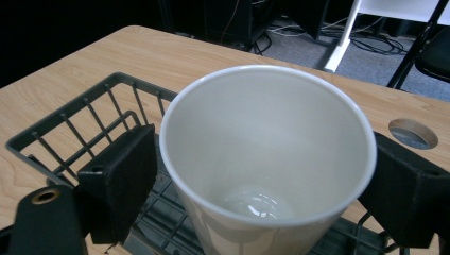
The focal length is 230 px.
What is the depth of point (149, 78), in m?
0.37
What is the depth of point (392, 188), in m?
0.07
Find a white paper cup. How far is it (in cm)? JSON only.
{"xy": [267, 140], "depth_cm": 12.7}
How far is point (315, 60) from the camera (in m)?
1.56
